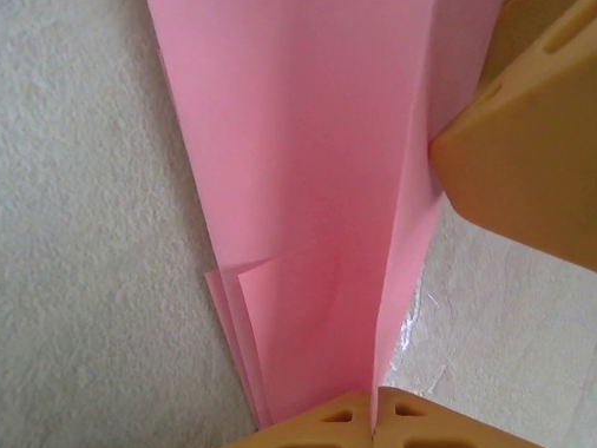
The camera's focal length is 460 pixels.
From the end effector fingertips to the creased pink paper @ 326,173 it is 49 millimetres.
